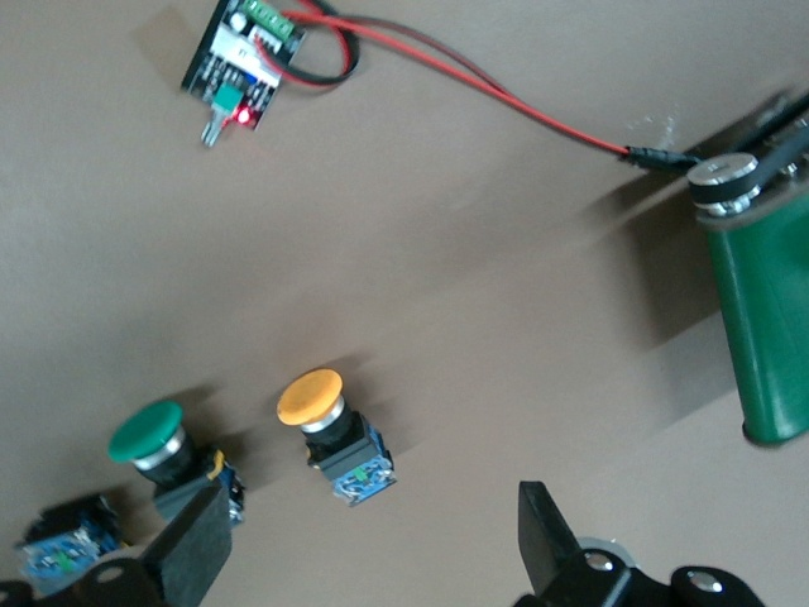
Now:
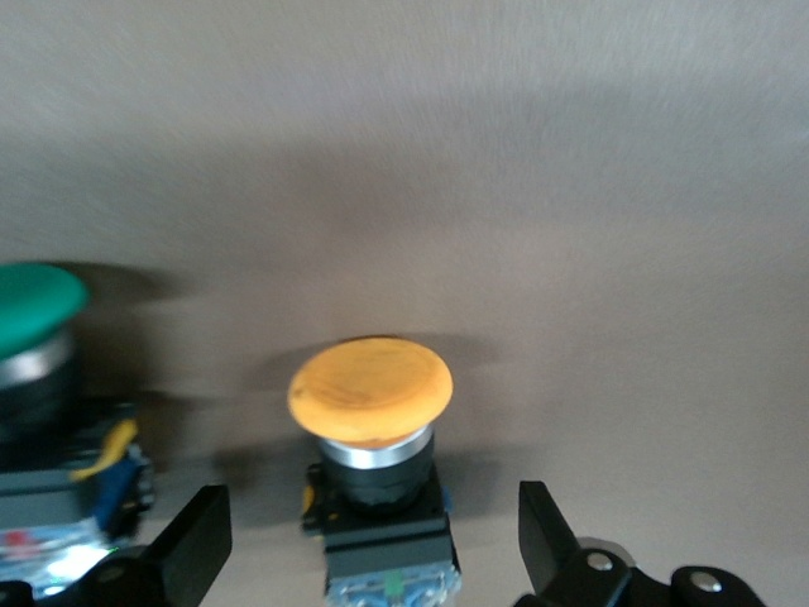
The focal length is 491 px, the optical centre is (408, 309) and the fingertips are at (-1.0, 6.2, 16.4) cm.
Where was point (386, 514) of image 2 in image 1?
[340, 445]
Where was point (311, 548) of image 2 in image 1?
[316, 472]
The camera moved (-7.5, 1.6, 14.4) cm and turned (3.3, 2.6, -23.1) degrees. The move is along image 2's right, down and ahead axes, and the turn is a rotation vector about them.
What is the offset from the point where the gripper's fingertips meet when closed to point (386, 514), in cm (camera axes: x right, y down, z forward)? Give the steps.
Match in image 1: (340, 445)
Lens distortion: small
Corrected for the turn = (340, 445) rotated by (-3.3, -2.6, 23.1) degrees = (261, 433)
Shift in x = 261 - 386 = -125 px
Pixels from centre = 261 - 408 = -147 px
Depth = (focal length * move right - pixels from centre * move ahead) / shift = (491 * (-7.5) - (-147) * 14.4) / (-125) = (-3682.5 - (-2116.8)) / (-125) = -1565.7 / (-125) = 12.5 cm
Right of the camera = (x - centre x) * depth / focal length = (386 - 408) * 12.5 / 491 = -0.6 cm
Down from the camera = (y - centre y) * depth / focal length = (514 - 309) * 12.5 / 491 = 5.2 cm
Offset = (right, down, depth) - fingertips = (-0.6, 5.2, 12.5) - (-1.0, 6.2, 16.4) = (0.4, -1.0, -3.9) cm
Between the fingers? maybe
